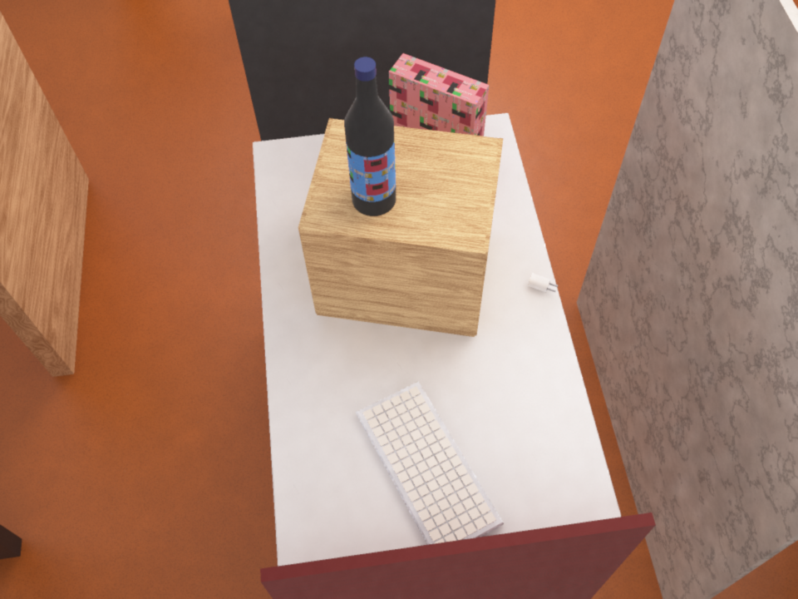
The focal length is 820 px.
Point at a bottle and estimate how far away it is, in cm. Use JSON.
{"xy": [370, 146], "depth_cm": 124.2}
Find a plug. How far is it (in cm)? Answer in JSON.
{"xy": [540, 283], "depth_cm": 162.7}
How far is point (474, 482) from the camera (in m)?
1.43
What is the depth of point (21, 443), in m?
2.50
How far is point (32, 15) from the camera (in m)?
3.50
